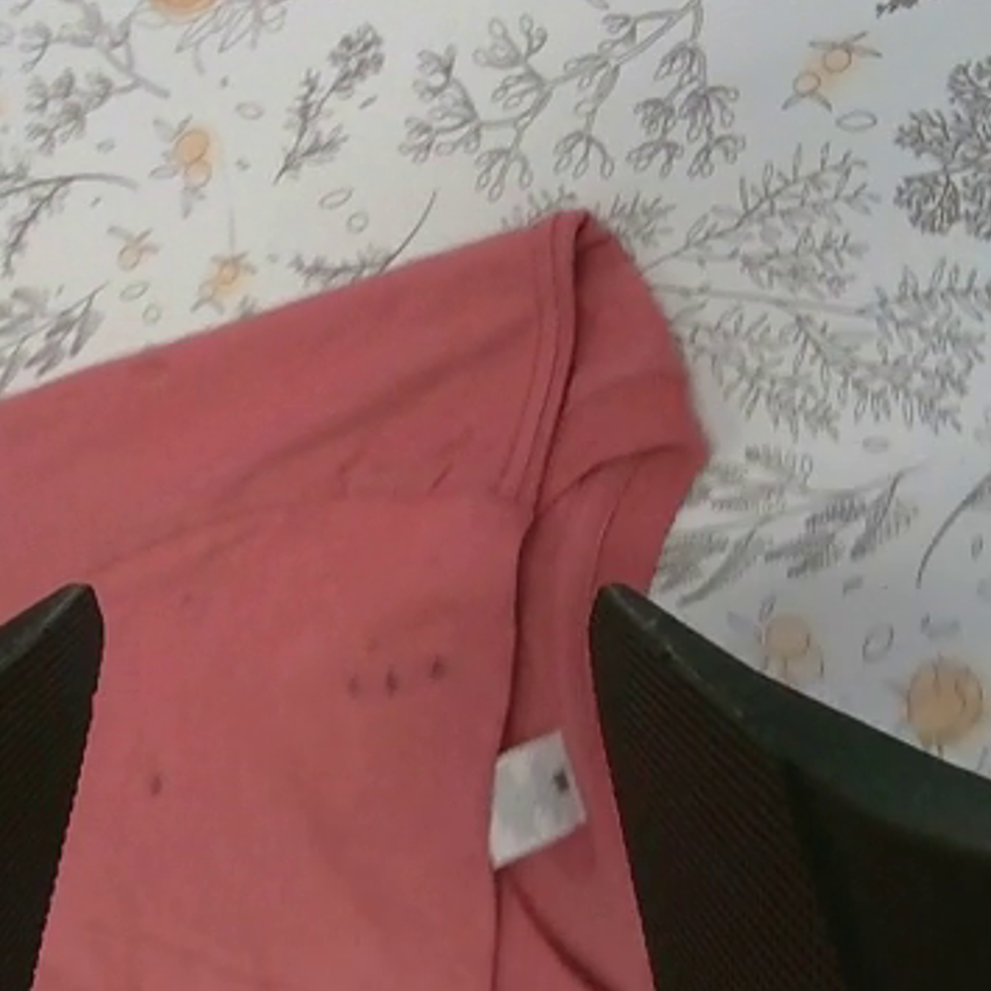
### The collar at 590,316 to the white label at 528,796, how far?
13 cm

### 5 cm wide hole, the white label at 528,796 pass or not
yes

### What's the depth of the white label at 528,796 in this frame?
30 cm

### Depth to the collar at 590,316, please.
30 cm

